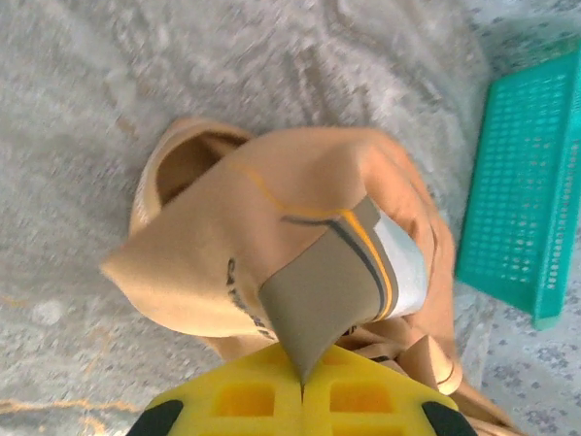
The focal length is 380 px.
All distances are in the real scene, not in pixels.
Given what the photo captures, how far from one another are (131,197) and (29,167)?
1.60 inches

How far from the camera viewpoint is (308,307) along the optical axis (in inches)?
2.98

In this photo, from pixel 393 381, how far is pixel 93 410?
15.7 centimetres

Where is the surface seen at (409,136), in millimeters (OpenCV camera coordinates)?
(114, -78, 362)

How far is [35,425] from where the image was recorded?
0.500ft

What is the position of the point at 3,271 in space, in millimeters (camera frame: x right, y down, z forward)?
(-104, 19, 139)

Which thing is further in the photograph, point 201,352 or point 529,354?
point 529,354

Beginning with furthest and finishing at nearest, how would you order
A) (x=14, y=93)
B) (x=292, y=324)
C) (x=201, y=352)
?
(x=201, y=352) > (x=14, y=93) > (x=292, y=324)

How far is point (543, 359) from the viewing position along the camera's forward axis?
26.95 inches

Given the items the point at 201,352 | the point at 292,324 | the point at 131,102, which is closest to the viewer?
the point at 292,324

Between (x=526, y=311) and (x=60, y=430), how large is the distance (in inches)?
17.49

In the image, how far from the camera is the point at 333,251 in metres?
0.083

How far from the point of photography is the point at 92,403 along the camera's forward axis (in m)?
0.168

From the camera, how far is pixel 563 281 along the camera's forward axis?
0.592 m

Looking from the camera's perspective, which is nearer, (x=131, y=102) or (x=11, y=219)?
(x=11, y=219)

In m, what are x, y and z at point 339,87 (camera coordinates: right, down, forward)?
(0.035, -0.093, 0.273)

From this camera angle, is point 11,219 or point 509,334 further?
point 509,334

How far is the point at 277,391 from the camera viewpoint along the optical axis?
0.067 metres

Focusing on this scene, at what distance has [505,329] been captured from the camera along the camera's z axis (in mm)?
732

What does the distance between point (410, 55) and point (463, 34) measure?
0.142 meters

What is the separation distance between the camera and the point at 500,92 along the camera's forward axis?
0.497 m

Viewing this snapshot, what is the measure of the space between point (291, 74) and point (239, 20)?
0.154 ft

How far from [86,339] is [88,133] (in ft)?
0.285
